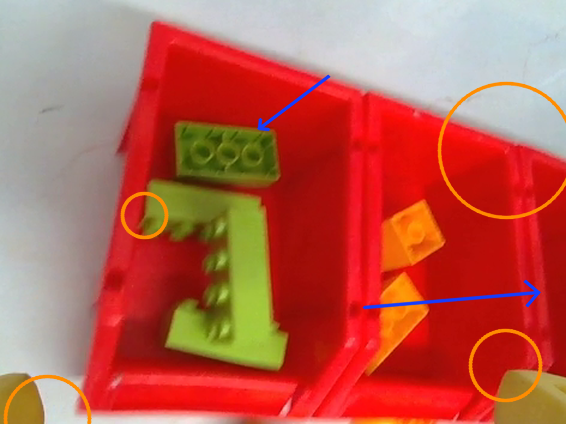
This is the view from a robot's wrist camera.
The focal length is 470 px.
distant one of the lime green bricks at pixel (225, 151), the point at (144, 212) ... the lime green bricks at pixel (225, 151)
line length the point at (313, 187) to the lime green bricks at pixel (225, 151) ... 5.7cm
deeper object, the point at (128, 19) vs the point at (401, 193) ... the point at (401, 193)
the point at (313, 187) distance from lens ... 28.5cm
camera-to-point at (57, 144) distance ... 26.1cm
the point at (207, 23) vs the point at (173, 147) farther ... the point at (207, 23)
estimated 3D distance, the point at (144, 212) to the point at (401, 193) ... 19.7cm
